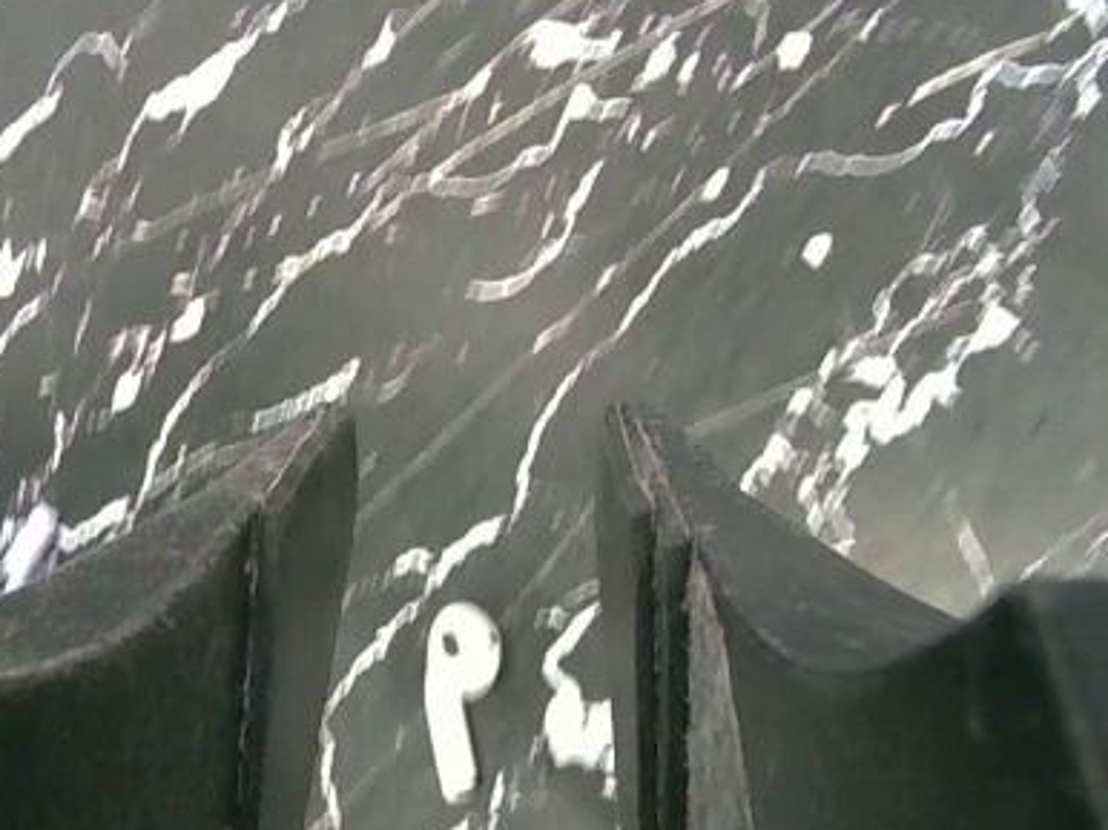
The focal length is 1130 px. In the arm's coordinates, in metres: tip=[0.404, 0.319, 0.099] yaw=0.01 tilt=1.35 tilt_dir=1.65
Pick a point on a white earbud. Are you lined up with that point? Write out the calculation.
White earbud: pixel (466, 644)
Spot straight below the gripper: (618, 557)
Error right in the picture ≈ -0.030 m
Error up in the picture ≈ -0.015 m
Picture right, in the arm's axes = (cos(yaw), sin(yaw)) = (cos(0.01), sin(0.01)) = (1.000, 0.010)
Picture up, in the arm's axes = (-sin(yaw), cos(yaw)) = (-0.010, 1.000)
Move = error right × picture right + error up × picture up = -0.030 × (1.000, 0.010) + (-0.015) × (-0.010, 1.000) = (-0.030, -0.015) m
Goal = tip + move = (0.404, 0.319) + (-0.030, -0.015) = (0.374, 0.304) m
Distance to move = √((-0.030)² + (-0.015)²) = 0.034 m
Lined up (within 0.02 m)? 0.034 ≥ 0.02, so no
